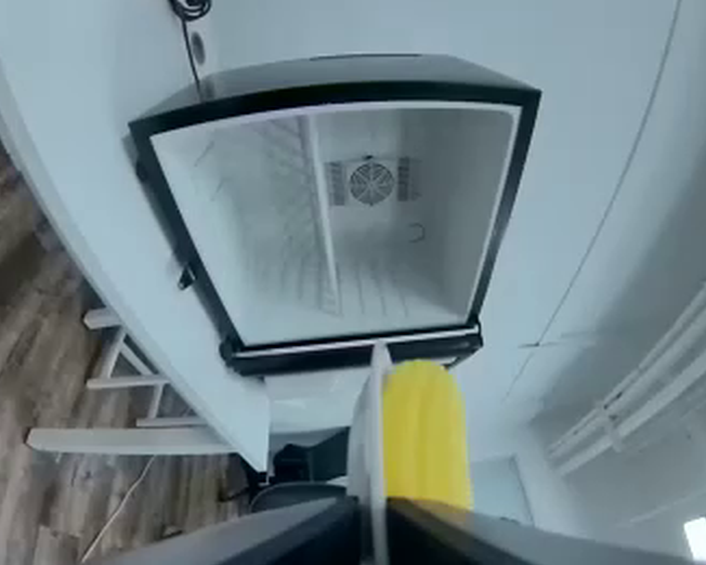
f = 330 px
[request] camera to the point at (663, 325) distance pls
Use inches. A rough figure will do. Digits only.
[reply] 68
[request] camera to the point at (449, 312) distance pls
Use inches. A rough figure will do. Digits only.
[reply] 23
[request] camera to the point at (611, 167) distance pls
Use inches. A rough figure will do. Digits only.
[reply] 41
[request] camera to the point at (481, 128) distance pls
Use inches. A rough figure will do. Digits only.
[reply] 16
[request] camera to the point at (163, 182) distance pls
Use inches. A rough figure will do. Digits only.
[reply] 14
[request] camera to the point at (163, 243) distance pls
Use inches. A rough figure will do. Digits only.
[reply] 16
